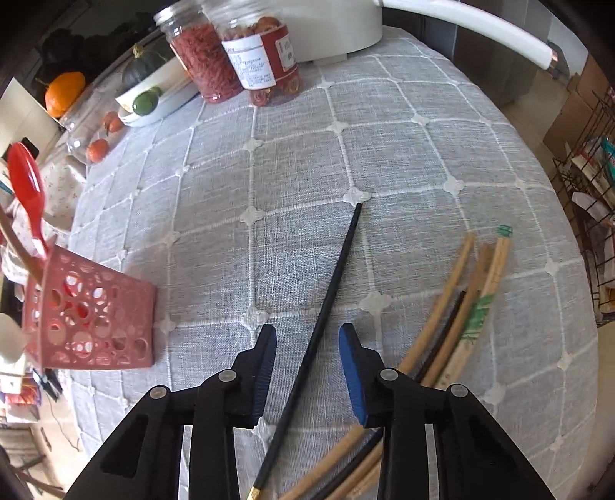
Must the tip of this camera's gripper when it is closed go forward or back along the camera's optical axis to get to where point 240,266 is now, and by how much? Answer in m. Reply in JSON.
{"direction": "forward", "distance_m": 0.020}

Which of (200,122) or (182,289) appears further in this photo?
(200,122)

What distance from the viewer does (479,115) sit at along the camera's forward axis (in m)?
0.143

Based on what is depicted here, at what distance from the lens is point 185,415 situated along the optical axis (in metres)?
0.063

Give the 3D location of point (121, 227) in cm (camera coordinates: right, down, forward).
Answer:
(-19.6, -4.5, 18.7)

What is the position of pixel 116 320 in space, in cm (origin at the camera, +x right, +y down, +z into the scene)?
(-12.8, 3.3, 11.7)

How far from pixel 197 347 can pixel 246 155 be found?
0.151 m

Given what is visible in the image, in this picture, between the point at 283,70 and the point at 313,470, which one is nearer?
the point at 313,470

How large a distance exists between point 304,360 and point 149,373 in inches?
5.03

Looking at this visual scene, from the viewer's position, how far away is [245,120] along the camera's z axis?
7.44 inches

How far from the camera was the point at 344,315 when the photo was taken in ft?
0.423

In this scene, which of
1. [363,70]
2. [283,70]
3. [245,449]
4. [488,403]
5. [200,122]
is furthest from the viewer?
[200,122]

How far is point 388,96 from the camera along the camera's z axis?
166 millimetres

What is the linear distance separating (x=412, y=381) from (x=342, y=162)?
144mm

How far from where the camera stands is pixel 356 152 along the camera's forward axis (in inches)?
6.12

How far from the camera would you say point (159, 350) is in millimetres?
145

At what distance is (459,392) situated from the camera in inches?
2.46

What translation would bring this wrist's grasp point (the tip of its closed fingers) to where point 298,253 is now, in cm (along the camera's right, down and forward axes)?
(-0.8, -4.7, 1.5)

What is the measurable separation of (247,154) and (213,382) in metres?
0.171

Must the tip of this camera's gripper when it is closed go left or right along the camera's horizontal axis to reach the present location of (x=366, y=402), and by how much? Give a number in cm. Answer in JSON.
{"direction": "right", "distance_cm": 1.7}

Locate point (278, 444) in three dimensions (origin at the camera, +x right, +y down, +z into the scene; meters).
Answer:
(-0.018, 0.103, 0.112)

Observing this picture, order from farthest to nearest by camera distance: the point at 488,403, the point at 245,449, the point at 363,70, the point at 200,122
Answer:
the point at 200,122 → the point at 363,70 → the point at 245,449 → the point at 488,403

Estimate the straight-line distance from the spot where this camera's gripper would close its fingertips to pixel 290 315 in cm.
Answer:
1.7

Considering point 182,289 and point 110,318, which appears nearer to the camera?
point 110,318

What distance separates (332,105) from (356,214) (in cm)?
11.7

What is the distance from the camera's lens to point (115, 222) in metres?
0.192

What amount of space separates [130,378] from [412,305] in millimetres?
224
